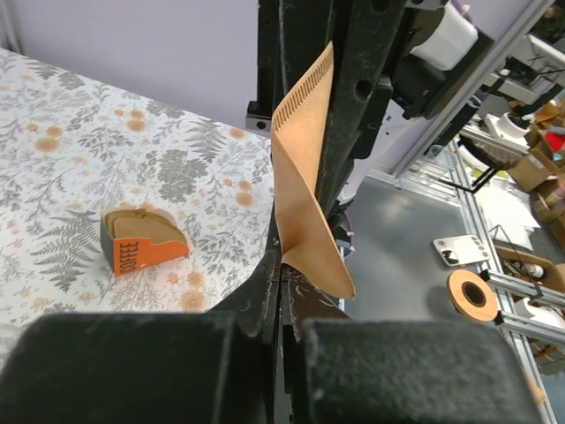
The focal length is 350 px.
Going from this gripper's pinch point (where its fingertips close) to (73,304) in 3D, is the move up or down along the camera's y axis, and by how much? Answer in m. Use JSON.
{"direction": "down", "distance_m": 0.116}

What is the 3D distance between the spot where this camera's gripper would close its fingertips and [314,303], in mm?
62

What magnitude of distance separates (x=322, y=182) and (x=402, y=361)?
13.1cm

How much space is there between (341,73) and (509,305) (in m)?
0.898

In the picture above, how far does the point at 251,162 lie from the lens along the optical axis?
83.6 centimetres

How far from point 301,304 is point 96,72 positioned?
978 mm

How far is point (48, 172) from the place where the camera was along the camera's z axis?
2.095ft

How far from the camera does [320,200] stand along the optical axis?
164 millimetres

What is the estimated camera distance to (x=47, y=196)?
23.99 inches

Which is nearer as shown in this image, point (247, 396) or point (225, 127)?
point (247, 396)

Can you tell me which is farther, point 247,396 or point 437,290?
point 437,290

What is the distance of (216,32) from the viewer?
75.4cm

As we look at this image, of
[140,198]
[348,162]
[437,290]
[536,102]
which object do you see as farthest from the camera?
[536,102]

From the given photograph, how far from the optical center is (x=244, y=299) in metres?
0.090

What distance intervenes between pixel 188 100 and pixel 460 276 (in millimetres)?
786

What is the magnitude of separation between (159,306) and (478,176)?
1.769 metres

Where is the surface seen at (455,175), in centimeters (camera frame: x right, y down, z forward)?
(55.2, -12.8, 110.3)

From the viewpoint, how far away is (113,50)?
2.651ft

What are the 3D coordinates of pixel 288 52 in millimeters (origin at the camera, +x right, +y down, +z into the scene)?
(2, -70, 147)

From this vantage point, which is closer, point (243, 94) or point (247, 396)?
point (247, 396)

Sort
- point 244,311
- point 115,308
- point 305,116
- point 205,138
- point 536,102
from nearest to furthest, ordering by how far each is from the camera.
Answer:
point 244,311
point 305,116
point 115,308
point 205,138
point 536,102

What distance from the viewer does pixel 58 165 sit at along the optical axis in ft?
2.146

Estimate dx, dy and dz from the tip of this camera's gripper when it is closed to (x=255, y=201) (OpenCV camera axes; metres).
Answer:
(-0.061, -0.049, 0.615)

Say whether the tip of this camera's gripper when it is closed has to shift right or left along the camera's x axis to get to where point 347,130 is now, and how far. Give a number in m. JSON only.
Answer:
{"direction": "right", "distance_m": 0.030}

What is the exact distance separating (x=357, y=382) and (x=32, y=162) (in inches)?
30.85

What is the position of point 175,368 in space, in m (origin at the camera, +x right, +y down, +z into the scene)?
(-0.010, 0.014, 0.031)

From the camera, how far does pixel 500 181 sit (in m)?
2.776
